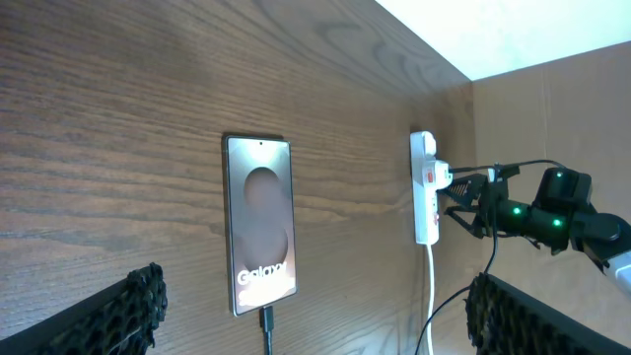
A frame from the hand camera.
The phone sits 30.9 centimeters from the camera.
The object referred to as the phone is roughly 16.0 centimeters long.
